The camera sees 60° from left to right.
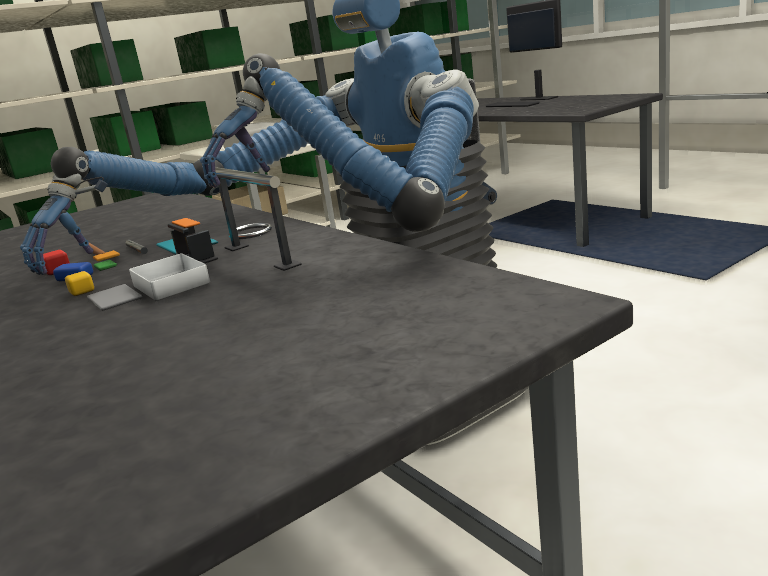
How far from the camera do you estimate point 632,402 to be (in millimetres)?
2221

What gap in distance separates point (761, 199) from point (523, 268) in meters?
1.724

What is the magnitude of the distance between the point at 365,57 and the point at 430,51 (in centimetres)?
20.2

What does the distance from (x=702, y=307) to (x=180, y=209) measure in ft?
7.027

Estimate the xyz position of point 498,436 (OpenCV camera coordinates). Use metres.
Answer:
(0.368, 0.478, 2.147)

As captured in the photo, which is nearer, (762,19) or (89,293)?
(89,293)

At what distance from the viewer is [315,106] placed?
1.444 metres

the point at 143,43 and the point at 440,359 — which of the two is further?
the point at 143,43

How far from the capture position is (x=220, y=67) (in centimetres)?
474.7

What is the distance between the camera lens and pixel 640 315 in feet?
9.274

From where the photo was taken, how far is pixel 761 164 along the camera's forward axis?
4.889 metres

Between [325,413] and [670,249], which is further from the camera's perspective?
[670,249]

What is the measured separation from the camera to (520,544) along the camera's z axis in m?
1.446

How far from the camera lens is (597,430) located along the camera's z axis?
2102 millimetres

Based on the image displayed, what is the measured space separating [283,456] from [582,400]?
5.487ft

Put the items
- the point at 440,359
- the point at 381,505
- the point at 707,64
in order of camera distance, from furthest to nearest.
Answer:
1. the point at 707,64
2. the point at 381,505
3. the point at 440,359

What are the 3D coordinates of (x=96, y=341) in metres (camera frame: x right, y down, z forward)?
(-0.547, 0.102, 1.270)

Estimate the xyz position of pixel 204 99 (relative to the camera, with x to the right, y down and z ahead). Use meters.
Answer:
(-1.852, -1.945, 6.889)

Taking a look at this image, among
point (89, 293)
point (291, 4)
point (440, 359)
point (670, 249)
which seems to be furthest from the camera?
point (291, 4)

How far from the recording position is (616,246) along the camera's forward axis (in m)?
3.621

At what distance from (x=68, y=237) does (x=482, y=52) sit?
5.979 metres

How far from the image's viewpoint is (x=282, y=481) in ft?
2.526

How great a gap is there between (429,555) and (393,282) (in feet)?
2.578
